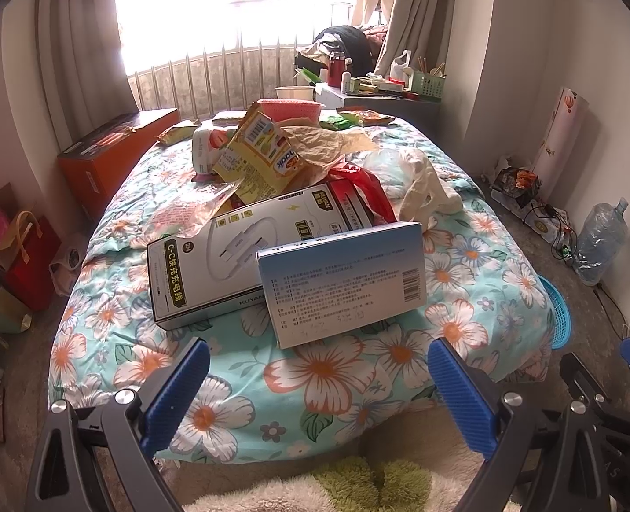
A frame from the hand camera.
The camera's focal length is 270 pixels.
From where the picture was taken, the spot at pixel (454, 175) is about 14.9 inches away.
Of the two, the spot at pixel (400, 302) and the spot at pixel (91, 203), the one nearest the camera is the spot at pixel (400, 302).
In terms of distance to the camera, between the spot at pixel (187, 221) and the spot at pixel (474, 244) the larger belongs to the spot at pixel (474, 244).
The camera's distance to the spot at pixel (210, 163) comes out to 12.0 inches.
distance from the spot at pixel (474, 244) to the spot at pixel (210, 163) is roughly 13.5 inches
